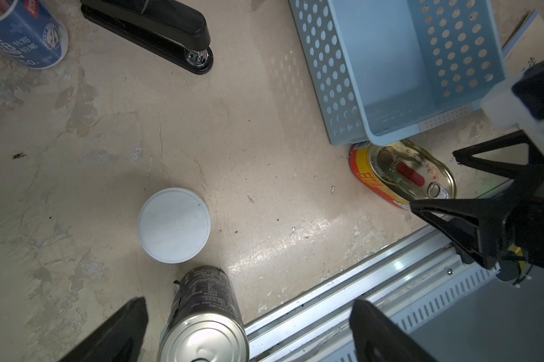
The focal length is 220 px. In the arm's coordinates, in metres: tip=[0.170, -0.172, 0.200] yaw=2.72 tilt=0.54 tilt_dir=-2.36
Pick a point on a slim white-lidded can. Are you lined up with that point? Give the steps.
Slim white-lidded can: at (174, 229)
Spot straight below the gripper: (221, 234)
Error right in the image ≈ -0.048 m
Error up in the image ≈ 0.018 m
Image right, in the arm's axes = (cos(yaw), sin(yaw)) = (cos(2.72), sin(2.72)) = (-0.912, 0.409)
Image up, in the arm's axes = (-sin(yaw), cos(yaw)) = (-0.409, -0.912)
Move = error right × image right + error up × image up = -0.048 × (-0.912, 0.409) + 0.018 × (-0.409, -0.912) = (0.036, -0.036) m
Target = tip + move = (0.170, -0.172) + (0.036, -0.036) = (0.206, -0.208) m
Distance to move = √(0.036² + (-0.036)²) = 0.051 m
Lined up (within 0.02 m)? 0.051 ≥ 0.02, so no
